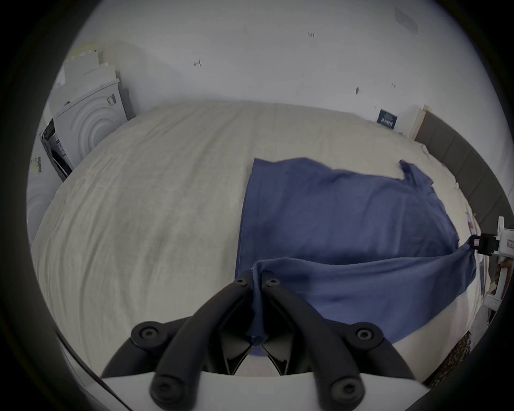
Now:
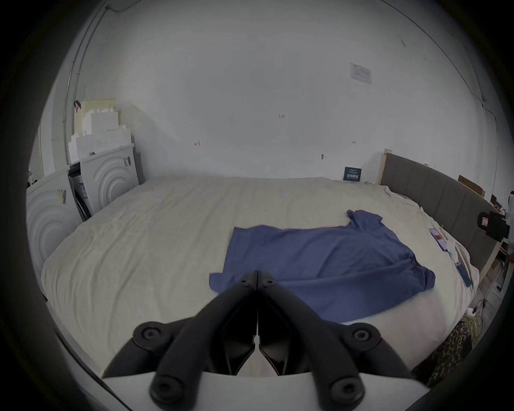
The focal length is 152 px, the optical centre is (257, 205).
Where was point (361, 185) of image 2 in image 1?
[396, 134]
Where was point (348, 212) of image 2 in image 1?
[402, 162]
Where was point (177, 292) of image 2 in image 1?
[154, 292]
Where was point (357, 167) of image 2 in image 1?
[393, 114]
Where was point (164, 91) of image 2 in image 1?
out of view
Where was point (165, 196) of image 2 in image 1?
[153, 126]
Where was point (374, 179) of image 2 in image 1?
[408, 133]
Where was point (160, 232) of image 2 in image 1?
[135, 175]
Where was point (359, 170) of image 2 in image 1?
[394, 118]
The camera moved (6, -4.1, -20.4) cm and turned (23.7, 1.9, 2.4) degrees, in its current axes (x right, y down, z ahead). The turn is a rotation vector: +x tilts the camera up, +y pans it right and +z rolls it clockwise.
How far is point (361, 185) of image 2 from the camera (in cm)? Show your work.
Match in image 1: (396, 134)
Lens distortion: too large to triangulate
Depth by eye ≈ 99.7 cm
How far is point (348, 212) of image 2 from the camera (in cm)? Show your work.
Match in image 1: (402, 162)
Lens distortion: too large to triangulate
Depth by eye ≈ 57.4 cm
